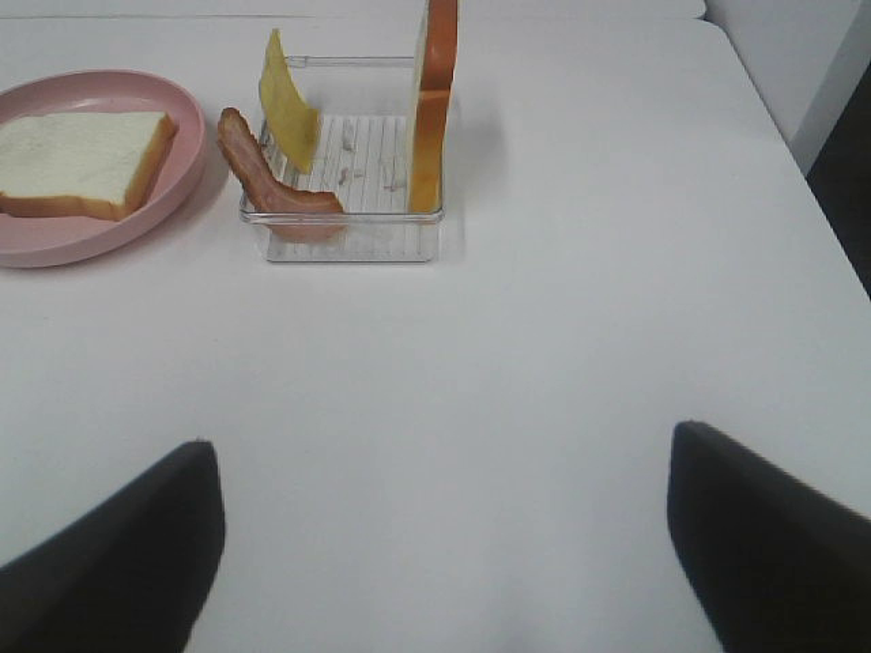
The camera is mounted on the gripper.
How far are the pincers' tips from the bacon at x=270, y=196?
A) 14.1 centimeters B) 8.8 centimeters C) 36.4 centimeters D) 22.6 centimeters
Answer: C) 36.4 centimeters
